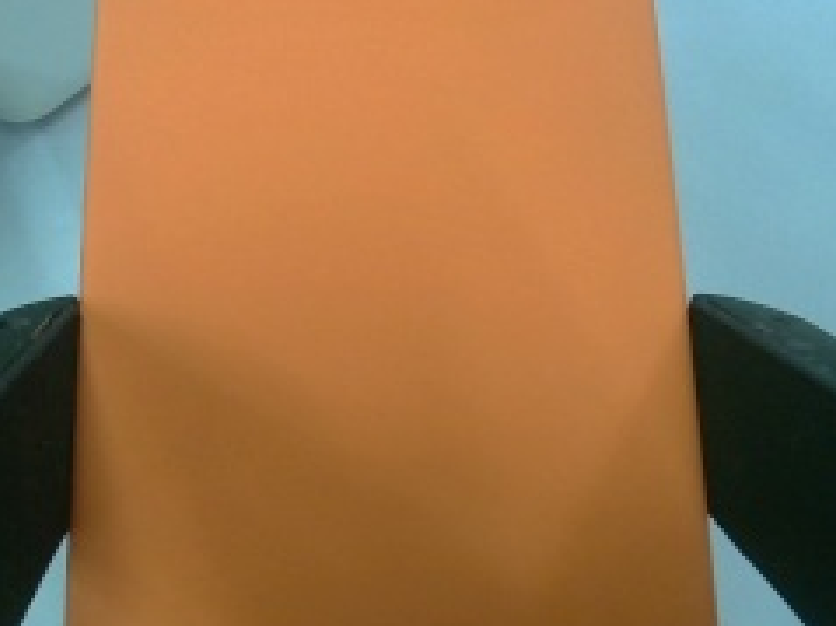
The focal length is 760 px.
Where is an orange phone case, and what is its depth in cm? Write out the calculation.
Location: (386, 575)
Edges: (85, 356), (687, 356)
Span in the image = 687 - 85 = 602 px
Actual span ~ 6.7 cm
Depth = focal length * actual span / span in the image = 760 * 6.7 / 602 = 8.5 cm
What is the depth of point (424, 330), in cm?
8.5
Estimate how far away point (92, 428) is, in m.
0.083
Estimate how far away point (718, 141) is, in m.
0.192
